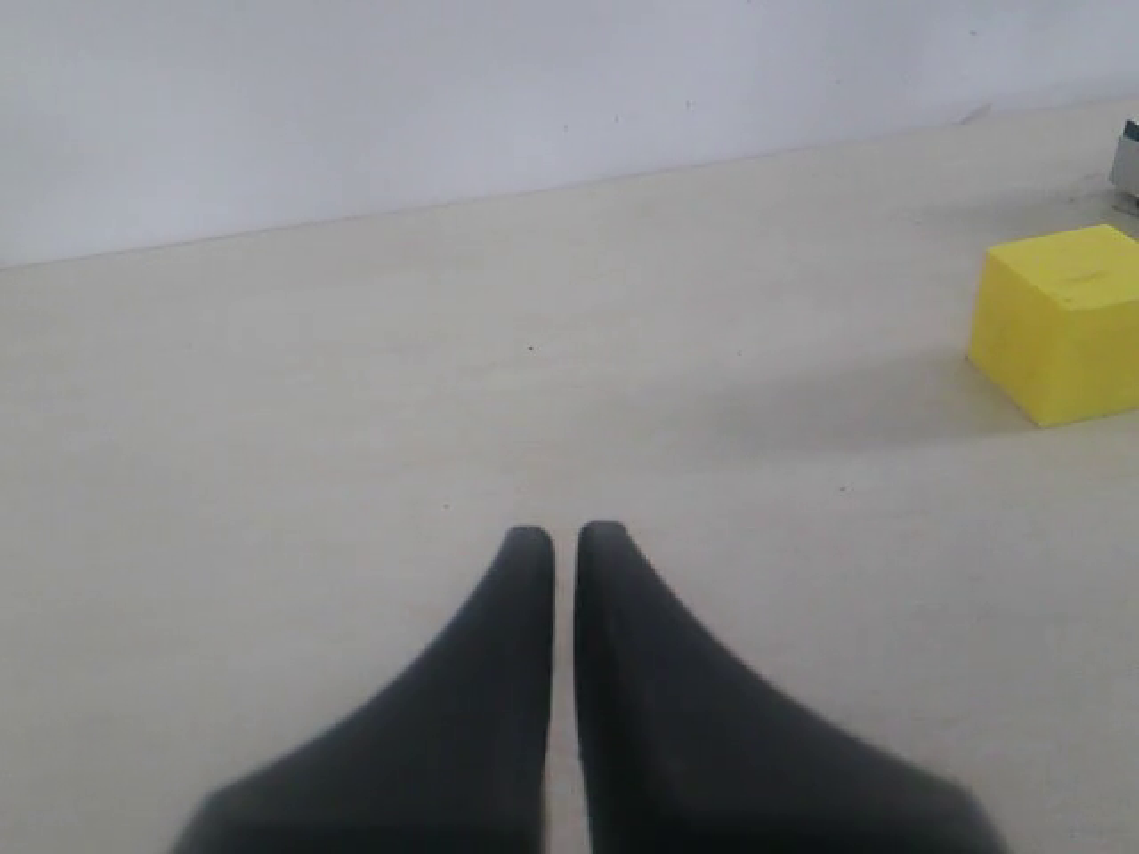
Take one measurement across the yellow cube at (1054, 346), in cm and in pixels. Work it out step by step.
Actual size ≈ 8.5 cm
Edge pixels: (1054, 235), (1054, 424)
Size in the image = 424 - 235 = 189 px
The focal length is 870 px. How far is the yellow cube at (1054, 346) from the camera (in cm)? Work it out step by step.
Depth = focal length * actual size / size in the image = 870 * 8.5 / 189 = 39.1 cm
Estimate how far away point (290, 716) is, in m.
0.311
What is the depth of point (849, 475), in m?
0.375
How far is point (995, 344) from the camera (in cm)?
40.7
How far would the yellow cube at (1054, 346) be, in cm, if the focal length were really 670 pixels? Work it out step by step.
Depth = focal length * actual size / size in the image = 670 * 8.5 / 189 = 30.1 cm
